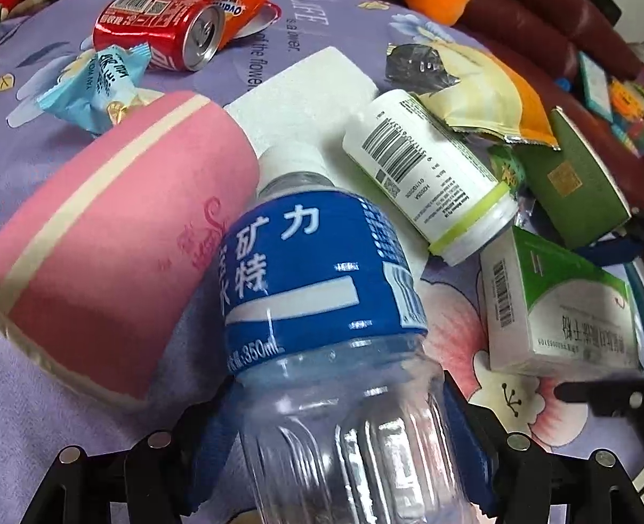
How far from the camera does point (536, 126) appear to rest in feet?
0.546

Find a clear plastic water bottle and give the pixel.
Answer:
(339, 428)

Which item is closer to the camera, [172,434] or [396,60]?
[172,434]

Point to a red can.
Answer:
[154,28]

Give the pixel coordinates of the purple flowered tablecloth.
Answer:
(0,374)

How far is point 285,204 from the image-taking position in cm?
8.9

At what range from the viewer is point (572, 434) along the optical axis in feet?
0.468

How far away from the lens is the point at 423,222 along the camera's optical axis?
6.06 inches

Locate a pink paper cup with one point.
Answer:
(96, 246)

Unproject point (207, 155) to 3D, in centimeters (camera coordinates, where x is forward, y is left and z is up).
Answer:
(9.6, 3.6, 3.4)

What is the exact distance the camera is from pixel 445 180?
143 millimetres

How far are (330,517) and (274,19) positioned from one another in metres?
0.315

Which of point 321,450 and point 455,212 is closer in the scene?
point 321,450

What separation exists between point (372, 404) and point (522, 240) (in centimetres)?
12.7

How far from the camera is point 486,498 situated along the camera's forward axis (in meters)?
0.057

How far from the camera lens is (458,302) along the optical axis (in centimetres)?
16.2

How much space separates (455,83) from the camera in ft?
0.490

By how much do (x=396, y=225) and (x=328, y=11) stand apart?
1.085 feet

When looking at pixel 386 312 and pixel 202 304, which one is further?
pixel 202 304

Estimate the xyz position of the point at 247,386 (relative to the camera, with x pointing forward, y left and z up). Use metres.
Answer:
(0.084, 0.021, -0.034)
